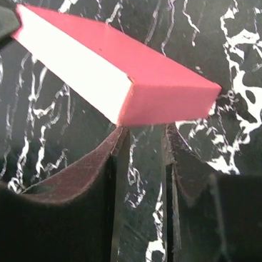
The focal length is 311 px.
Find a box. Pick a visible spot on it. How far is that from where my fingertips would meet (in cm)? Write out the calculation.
Where the fingertips would meet: at (143, 132), depth ≈ 14.9 cm
Box: at (142, 74), depth ≈ 15.5 cm
Ahead = object depth - fingertip depth = 15.5 - 14.9 = 0.6 cm
Right of the fingertips ≈ -0.1 cm
Down from the fingertips ≈ -2.8 cm
Straight-line distance = sqrt(ahead^2 + right^2 + down^2) = sqrt(0.6^2 + (-0.1)^2 + (-2.8)^2) = 2.9 cm
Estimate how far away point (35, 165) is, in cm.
34.1
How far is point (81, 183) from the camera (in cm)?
7.7
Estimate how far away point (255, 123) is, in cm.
18.8
